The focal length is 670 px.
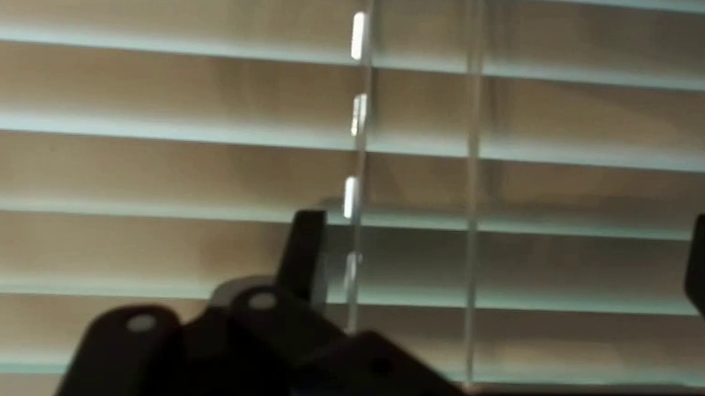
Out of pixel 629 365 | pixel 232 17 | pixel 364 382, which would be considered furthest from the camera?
pixel 629 365

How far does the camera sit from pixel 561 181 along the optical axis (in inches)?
6.43

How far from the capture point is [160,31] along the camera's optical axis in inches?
5.94

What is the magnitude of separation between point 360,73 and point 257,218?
1.64 inches

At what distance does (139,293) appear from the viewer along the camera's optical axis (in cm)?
16.1

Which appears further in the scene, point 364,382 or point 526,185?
point 526,185

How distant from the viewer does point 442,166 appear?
0.161 m

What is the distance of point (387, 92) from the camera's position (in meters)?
0.157

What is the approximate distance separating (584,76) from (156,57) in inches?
3.95

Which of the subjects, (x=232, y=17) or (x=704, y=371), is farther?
(x=704, y=371)

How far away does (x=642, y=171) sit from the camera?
0.540 feet

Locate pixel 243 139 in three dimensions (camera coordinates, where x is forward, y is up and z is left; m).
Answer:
(0.156, 0.014, 0.025)

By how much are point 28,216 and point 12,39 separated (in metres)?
0.040

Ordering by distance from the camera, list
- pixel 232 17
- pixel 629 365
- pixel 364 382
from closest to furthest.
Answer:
pixel 364 382 < pixel 232 17 < pixel 629 365

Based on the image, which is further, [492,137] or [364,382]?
[492,137]

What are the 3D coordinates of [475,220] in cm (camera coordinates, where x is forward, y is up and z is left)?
(16.3, -0.5, -3.0)

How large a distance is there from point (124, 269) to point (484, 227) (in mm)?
86

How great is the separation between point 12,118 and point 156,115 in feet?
0.102

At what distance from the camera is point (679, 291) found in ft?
0.558

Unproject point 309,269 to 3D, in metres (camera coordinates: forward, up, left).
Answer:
(0.129, -0.013, 0.008)

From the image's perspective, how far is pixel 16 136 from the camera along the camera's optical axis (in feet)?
0.501

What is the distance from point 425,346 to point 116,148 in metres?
0.087

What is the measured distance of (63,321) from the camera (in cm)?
16.1
